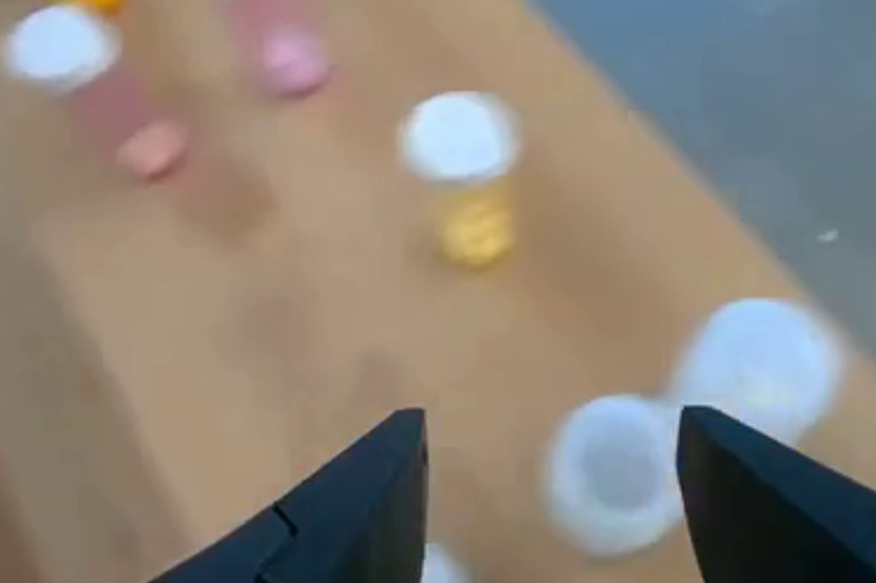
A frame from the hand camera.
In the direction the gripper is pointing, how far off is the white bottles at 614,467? 4.7 cm
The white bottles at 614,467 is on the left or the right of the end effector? right
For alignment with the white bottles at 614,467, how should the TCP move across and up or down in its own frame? right 1.6 cm and down 3.5 cm
